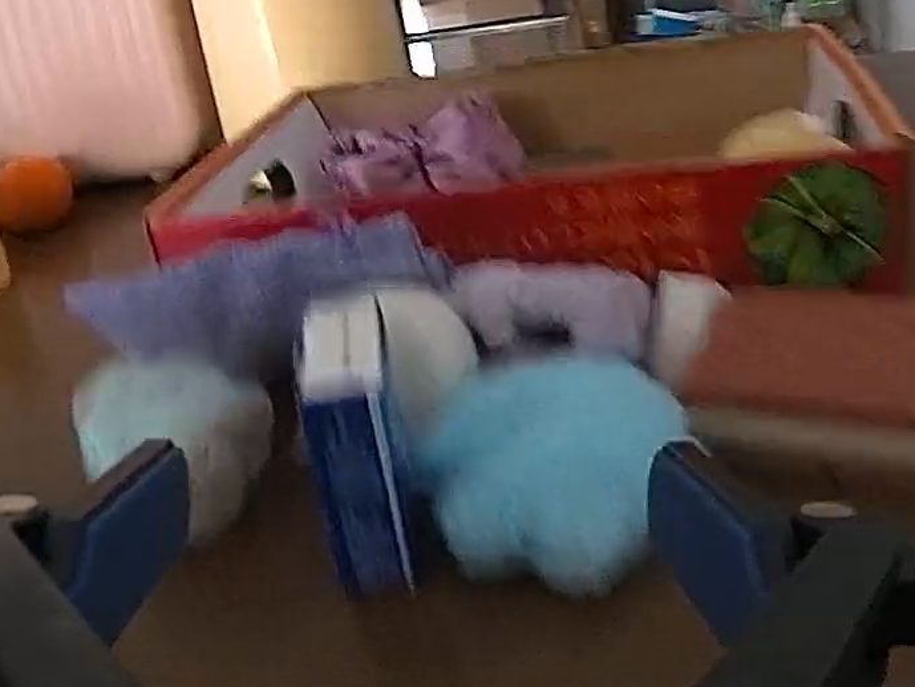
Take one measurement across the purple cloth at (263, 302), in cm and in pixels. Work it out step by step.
Actual size ≈ 5.3 cm
Edges: (248, 241), (283, 378)
Apparent size = sqrt((283 - 248)^2 + (378 - 241)^2) = 141 px
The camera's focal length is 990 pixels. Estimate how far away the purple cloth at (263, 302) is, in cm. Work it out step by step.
Distance = focal length * actual size / apparent size = 990 * 5.3 / 141 = 37.2 cm
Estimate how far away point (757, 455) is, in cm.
28.9
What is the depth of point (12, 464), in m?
0.388
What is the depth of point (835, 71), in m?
0.477
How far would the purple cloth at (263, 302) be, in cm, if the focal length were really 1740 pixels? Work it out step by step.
Distance = focal length * actual size / apparent size = 1740 * 5.3 / 141 = 65.4 cm
